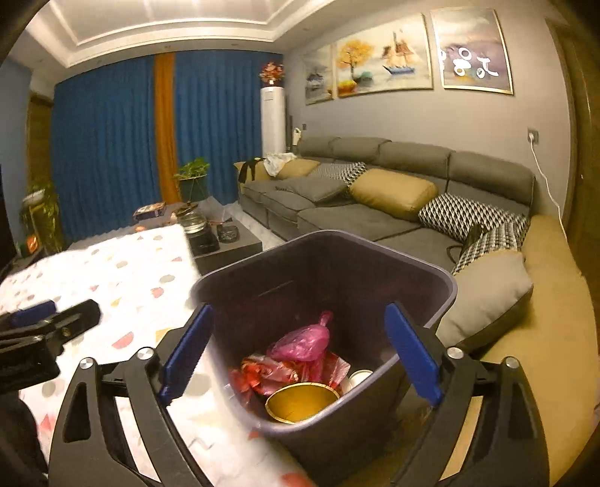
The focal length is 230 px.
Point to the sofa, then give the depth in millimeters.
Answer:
(374,213), 1512 millimeters

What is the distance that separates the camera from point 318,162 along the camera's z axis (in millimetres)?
2375

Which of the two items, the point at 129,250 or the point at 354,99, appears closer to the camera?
the point at 129,250

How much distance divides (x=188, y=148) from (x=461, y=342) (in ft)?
11.104

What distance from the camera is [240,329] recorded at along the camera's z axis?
310mm

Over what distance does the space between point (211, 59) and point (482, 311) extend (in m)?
3.820

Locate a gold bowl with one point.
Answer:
(300, 402)

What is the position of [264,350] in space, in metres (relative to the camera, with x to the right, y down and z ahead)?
(-0.052, 0.165, 0.333)

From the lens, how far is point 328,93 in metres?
2.325

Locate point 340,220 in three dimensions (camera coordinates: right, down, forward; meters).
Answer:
(0.253, -0.147, 1.376)

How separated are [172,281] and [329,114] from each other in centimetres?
271.6

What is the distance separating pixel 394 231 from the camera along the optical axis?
123.9 cm

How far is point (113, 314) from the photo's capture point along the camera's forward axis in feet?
0.845

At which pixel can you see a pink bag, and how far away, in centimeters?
(304, 339), 30.4 centimeters

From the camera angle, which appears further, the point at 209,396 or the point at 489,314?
the point at 489,314

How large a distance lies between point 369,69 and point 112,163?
3273 mm

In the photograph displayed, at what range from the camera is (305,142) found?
273.4cm

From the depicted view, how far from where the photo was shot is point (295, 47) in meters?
2.511

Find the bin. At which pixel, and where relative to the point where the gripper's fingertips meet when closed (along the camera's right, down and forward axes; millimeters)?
[369,306], offset (101, 51, 187)

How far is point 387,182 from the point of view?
151.0 centimetres

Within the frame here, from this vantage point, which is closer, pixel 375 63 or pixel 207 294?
pixel 207 294
